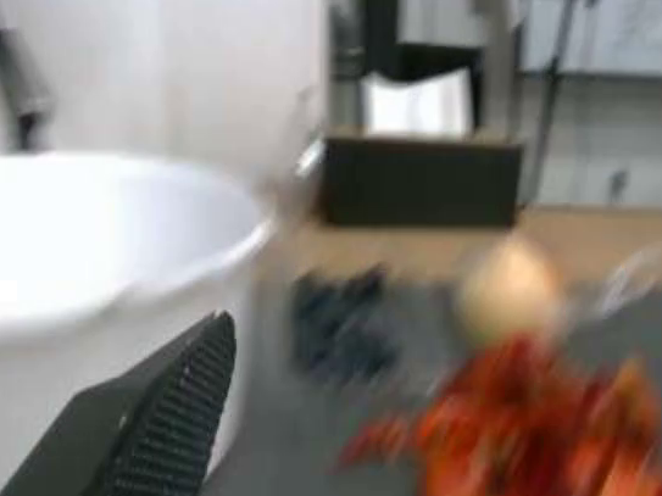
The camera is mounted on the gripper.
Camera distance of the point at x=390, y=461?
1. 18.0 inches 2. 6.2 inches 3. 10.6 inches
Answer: 3
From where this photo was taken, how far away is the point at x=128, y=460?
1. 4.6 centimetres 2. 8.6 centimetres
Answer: 2
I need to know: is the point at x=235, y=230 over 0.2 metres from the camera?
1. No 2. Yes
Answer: 2
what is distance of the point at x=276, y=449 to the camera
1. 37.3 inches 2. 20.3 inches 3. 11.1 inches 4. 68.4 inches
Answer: 3
